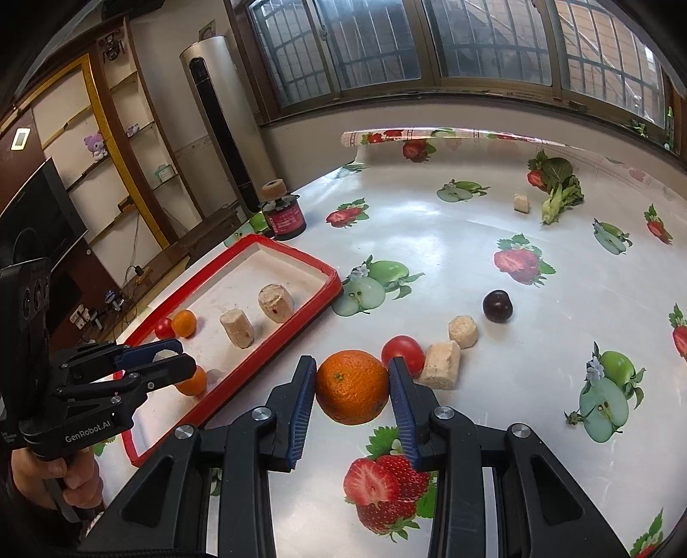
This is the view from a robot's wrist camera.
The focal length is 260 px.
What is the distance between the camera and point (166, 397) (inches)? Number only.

9.1

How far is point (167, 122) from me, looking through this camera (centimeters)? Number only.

132.0

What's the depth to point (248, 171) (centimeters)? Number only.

168.3

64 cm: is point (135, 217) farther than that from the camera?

Yep.

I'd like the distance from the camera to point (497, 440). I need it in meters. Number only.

0.067

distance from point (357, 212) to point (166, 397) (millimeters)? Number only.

376

